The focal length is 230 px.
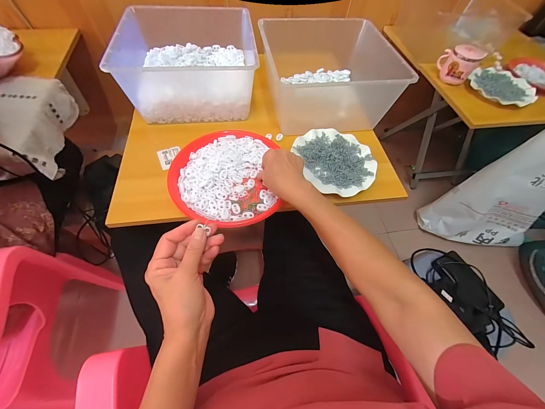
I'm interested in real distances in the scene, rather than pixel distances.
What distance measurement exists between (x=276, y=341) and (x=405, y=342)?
0.23 m

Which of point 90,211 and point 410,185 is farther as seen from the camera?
point 410,185

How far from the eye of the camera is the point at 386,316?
29.1 cm

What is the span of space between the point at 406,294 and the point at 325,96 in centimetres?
51.8

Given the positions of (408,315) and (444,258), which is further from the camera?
(444,258)

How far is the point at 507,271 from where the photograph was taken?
0.89m

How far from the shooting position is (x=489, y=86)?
67.5 centimetres

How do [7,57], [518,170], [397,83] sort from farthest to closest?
[518,170] > [7,57] > [397,83]

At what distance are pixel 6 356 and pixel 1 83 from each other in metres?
0.63

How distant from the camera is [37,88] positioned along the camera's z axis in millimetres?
575

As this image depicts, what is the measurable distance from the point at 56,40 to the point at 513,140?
5.127ft

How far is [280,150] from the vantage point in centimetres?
41.1

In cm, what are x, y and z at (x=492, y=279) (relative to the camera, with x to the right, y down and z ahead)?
(88.8, 30.0, 94.2)

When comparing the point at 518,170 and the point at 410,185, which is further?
the point at 410,185

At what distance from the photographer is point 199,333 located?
26.0 cm

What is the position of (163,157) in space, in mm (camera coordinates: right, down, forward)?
(-236, -102, 504)

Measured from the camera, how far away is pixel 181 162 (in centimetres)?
48.2

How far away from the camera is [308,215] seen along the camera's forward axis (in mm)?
366

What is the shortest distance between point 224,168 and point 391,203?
0.88m

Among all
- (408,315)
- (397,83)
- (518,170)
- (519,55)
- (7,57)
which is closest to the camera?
(408,315)

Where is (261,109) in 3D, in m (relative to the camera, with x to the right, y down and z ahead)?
(-0.028, -0.248, 0.608)

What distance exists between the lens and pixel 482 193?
2.484 ft

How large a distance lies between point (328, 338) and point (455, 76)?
780 millimetres
